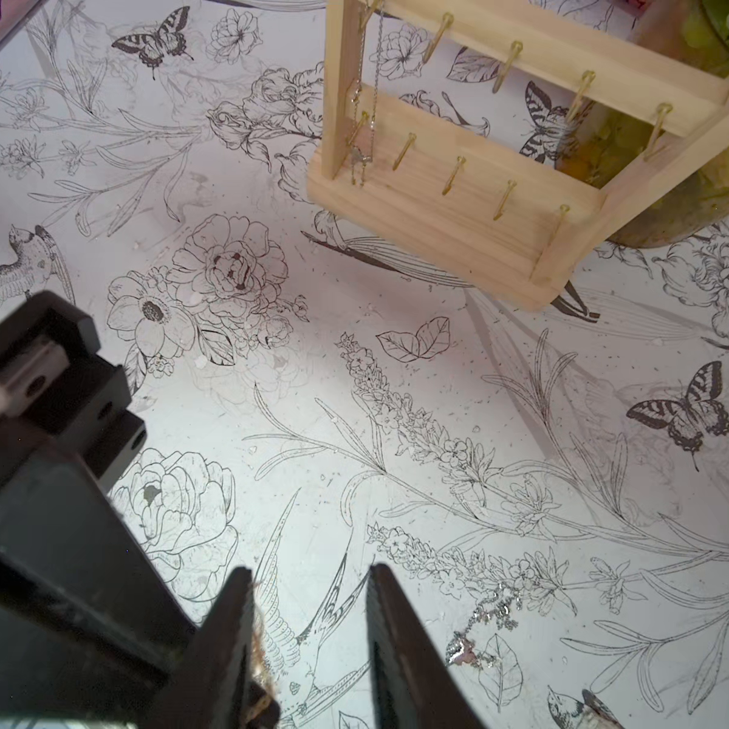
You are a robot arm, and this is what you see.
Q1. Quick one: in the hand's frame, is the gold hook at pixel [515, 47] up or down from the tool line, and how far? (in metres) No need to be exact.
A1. 0.13 up

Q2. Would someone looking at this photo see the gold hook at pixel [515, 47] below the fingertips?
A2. no

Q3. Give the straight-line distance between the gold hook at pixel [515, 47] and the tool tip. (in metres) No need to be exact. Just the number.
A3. 0.26

